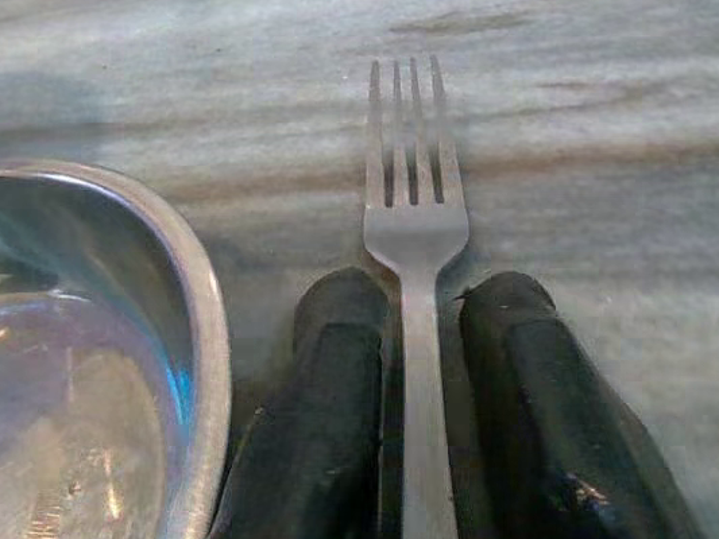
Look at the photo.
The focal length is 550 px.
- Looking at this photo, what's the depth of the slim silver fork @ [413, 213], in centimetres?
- 12.2 cm or so.
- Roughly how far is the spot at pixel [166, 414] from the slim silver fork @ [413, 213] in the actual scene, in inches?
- It's about 2.6 in.
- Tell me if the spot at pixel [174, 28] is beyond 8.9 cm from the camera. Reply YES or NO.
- YES
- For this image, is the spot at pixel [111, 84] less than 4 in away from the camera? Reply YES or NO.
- NO
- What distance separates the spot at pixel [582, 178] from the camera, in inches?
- Somewhere near 4.7 in.
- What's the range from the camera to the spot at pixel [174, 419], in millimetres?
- Somewhere near 106 mm.
